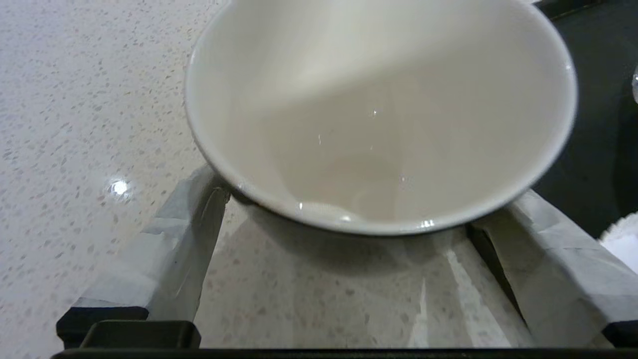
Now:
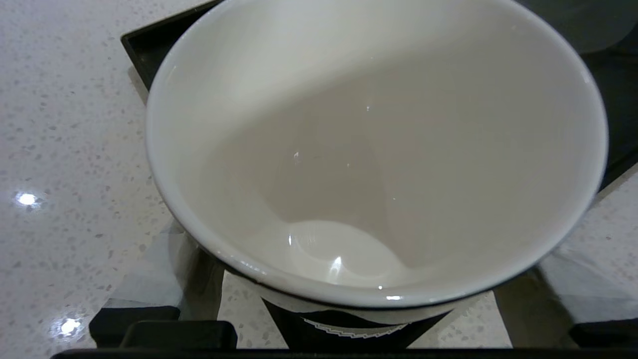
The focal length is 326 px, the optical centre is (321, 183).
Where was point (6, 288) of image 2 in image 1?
[243, 326]
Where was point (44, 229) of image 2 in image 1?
[276, 260]
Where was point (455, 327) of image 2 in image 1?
out of view
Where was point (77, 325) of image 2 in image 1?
out of view
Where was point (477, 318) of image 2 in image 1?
out of view
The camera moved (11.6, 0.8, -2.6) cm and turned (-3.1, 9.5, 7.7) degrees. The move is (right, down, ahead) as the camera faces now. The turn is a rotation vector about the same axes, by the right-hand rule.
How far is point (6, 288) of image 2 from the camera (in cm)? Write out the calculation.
Match in image 1: (243, 326)
Lens distortion: small
Corrected for the turn = (243, 326) rotated by (3.1, -9.5, -7.7) degrees = (205, 325)
Disparity in x = 205 - 6 = 199 px
Pixels from centre = 205 - 321 = -116 px
Depth = (focal length × move right - pixels from centre × move ahead) / disparity = (326 × 11.6 - (-116) × (-2.6)) / 199 = (3781.6 - 301.6) / 199 = 3480 / 199 = 17.5 cm
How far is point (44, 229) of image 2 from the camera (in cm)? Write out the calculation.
Match in image 1: (276, 260)
Lens distortion: small
Corrected for the turn = (276, 260) rotated by (3.1, -9.5, -7.7) degrees = (230, 253)
Disparity in x = 230 - 44 = 186 px
Pixels from centre = 230 - 321 = -91 px
Depth = (focal length × move right - pixels from centre × move ahead) / disparity = (326 × 11.6 - (-91) × (-2.6)) / 186 = (3781.6 - 236.6) / 186 = 3545 / 186 = 19.1 cm
